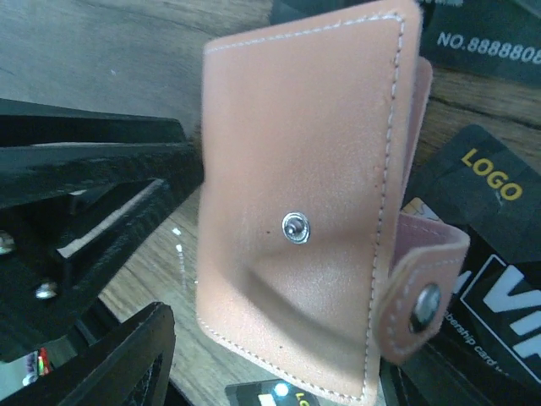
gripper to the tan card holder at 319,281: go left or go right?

right

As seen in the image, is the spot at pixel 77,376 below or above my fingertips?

below

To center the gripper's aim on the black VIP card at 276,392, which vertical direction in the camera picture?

down

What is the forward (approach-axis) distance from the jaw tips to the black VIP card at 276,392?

19 millimeters

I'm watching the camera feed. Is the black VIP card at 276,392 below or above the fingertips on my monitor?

below

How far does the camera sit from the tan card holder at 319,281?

88 millimeters

